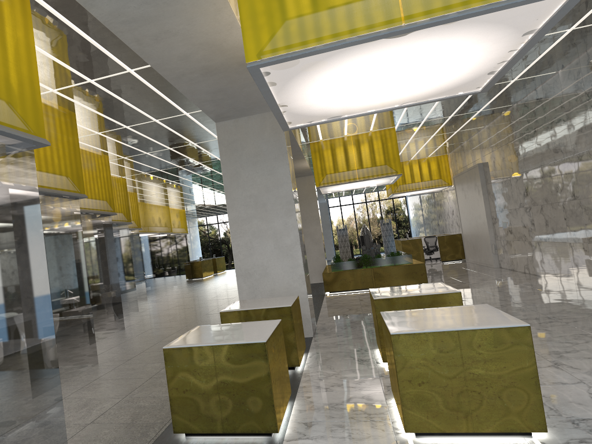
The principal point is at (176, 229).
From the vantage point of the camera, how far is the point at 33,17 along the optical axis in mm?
7088

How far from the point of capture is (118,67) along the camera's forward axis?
9.29 meters

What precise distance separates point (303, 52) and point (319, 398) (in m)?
4.68

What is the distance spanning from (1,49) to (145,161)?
12.9m

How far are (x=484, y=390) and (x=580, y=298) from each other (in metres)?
9.74

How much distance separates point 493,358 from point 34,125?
569 cm

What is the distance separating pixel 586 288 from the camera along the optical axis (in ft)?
43.7

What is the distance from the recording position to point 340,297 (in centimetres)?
1785

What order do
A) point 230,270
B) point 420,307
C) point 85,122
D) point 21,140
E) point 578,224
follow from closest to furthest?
point 21,140 < point 420,307 < point 85,122 < point 578,224 < point 230,270

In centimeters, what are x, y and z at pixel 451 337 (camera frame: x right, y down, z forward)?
(283, 112, 509)

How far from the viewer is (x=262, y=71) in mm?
5446

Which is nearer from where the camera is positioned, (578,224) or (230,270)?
(578,224)

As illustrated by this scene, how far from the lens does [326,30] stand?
16.2 ft

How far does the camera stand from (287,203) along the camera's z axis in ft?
38.0

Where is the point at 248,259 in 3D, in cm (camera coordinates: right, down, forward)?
(175, 72, 1186)

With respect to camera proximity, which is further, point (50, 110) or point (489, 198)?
point (489, 198)

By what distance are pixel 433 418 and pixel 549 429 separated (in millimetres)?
1182

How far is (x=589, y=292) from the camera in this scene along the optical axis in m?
12.7

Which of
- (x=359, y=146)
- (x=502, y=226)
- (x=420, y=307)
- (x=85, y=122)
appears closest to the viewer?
(x=420, y=307)

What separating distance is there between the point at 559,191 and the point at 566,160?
1.11m

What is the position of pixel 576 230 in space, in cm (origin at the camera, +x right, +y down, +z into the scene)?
(1114, 2, 1374)

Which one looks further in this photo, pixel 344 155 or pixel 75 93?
pixel 344 155

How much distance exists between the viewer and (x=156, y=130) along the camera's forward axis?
46.8ft
